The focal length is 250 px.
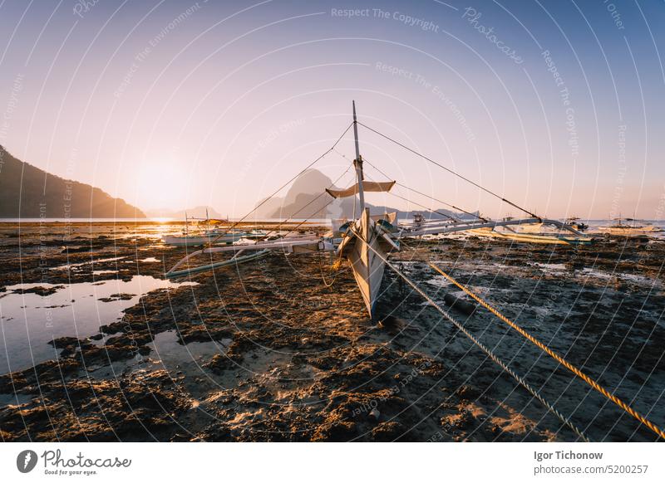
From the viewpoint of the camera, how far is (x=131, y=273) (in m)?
15.6

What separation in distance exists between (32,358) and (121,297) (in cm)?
507

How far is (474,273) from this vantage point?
15766 mm

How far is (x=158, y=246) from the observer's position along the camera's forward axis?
30031 mm

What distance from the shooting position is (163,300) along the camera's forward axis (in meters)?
10.3

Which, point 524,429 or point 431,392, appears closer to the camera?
point 524,429

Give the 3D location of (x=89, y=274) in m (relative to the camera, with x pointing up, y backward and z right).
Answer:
(-1.98, -15.35, -14.64)

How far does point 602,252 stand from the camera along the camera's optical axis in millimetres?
24016

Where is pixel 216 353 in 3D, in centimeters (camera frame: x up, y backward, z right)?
(-281, -636, -289)

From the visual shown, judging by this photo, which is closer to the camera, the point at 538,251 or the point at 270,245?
the point at 270,245

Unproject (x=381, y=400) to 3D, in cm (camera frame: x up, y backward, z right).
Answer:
(-292, -468, 89)

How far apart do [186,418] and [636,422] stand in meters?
7.45

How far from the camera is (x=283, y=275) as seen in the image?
15383 mm

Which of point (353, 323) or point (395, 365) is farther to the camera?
point (353, 323)

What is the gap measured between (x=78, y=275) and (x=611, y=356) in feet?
77.4

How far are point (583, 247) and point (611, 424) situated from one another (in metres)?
33.9

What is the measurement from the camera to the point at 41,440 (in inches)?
152

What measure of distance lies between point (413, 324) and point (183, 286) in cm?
1093

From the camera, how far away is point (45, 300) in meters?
10.4

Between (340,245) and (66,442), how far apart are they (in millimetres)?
10286

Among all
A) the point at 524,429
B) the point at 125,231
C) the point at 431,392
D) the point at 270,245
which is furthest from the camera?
the point at 125,231

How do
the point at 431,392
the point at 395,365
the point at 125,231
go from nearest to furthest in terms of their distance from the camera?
1. the point at 431,392
2. the point at 395,365
3. the point at 125,231

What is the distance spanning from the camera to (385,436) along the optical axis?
395 cm
